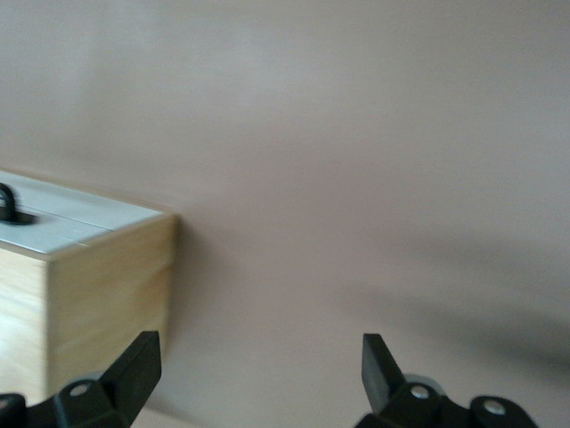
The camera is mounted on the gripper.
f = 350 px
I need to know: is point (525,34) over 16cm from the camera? yes
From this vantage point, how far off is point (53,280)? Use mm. Roughly 308mm.
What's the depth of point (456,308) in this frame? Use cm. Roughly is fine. About 41cm from the camera.
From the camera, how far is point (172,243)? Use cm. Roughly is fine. The depth is 49cm.
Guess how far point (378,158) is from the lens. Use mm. The depth is 400mm.
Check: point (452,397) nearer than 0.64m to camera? yes
